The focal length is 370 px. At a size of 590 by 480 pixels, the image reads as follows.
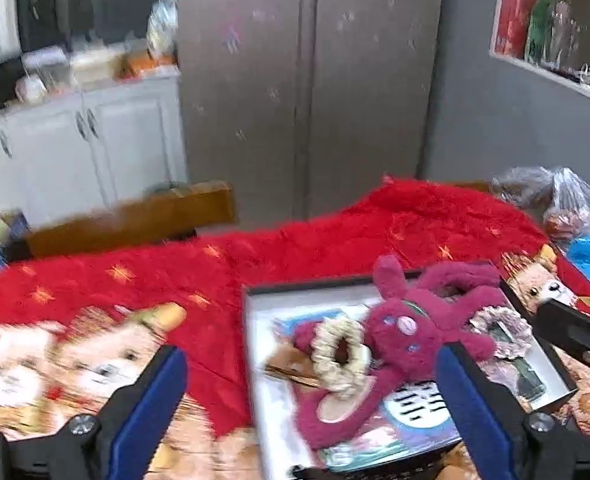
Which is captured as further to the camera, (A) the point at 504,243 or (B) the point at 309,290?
(A) the point at 504,243

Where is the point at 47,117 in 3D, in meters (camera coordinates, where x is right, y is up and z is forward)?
(-1.129, 0.558, 1.320)

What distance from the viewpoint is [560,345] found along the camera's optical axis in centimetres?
12.2

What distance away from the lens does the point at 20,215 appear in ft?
4.994

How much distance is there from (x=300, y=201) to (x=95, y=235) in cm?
94.1

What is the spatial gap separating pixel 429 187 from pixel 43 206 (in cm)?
179.8

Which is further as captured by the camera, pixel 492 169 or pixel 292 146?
pixel 292 146

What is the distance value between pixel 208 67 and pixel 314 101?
1.235 ft

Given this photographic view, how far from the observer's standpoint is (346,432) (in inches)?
10.54

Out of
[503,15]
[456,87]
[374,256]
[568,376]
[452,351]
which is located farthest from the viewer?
[456,87]

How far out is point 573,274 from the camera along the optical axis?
1.411 feet

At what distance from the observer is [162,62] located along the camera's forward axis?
4.789ft

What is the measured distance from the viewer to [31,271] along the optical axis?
443 mm

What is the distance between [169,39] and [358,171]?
40.62 inches

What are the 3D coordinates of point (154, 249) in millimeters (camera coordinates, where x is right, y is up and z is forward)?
(-200, -13, 492)

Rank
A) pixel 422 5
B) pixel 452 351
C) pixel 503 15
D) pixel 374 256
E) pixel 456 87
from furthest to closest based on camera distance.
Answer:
pixel 456 87
pixel 422 5
pixel 503 15
pixel 374 256
pixel 452 351

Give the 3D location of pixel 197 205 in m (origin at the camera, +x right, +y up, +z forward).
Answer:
(-0.168, 0.060, 0.611)

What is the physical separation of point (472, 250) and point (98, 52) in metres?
1.721

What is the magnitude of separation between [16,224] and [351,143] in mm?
1646

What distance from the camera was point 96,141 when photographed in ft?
4.777

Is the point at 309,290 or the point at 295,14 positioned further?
the point at 295,14

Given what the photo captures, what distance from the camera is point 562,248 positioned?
517 mm

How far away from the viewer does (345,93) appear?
46.84 inches
